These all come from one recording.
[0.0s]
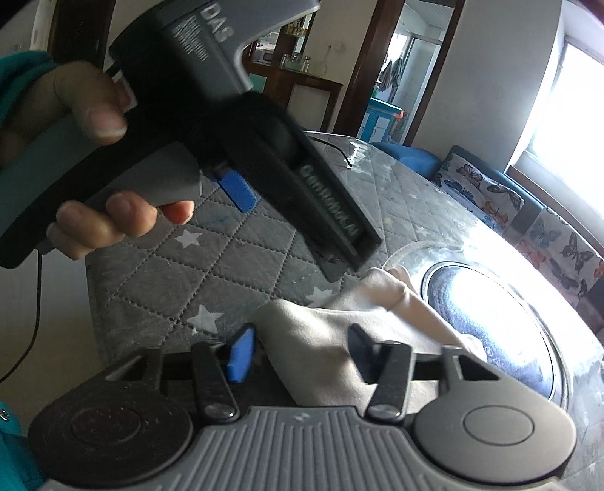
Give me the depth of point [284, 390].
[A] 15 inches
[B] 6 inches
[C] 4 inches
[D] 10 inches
[B] 6 inches
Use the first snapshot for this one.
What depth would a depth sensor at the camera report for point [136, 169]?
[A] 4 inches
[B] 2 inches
[A] 4 inches
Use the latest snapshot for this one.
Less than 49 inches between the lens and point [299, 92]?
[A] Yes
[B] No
[B] No
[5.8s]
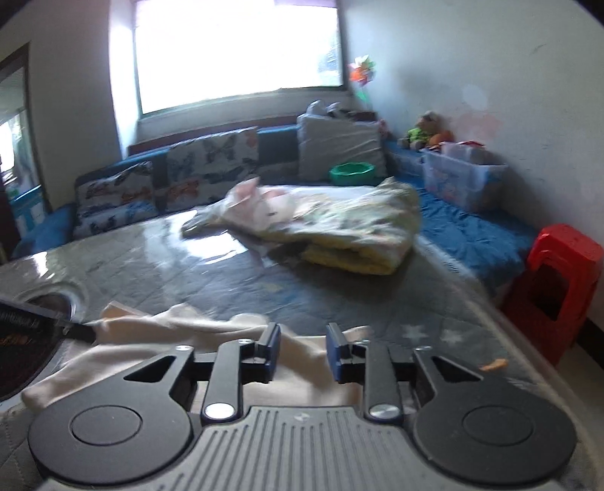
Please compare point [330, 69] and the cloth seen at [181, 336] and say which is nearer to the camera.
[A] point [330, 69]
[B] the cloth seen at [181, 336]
[B] the cloth seen at [181, 336]
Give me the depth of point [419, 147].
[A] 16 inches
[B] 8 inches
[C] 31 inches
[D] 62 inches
[D] 62 inches
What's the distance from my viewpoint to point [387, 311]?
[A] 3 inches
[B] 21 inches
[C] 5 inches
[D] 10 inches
[D] 10 inches
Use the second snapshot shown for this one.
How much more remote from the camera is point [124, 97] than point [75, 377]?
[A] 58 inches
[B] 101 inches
[A] 58 inches
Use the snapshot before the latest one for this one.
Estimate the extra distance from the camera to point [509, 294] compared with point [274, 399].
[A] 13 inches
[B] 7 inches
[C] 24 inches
[B] 7 inches
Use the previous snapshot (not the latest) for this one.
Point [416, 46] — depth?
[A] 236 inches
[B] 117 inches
[B] 117 inches
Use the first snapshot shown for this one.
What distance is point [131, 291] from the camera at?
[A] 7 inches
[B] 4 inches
[A] 7 inches
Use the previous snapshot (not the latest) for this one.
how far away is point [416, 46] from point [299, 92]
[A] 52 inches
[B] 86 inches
[B] 86 inches
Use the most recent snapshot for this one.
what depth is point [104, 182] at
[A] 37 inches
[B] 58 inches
[B] 58 inches
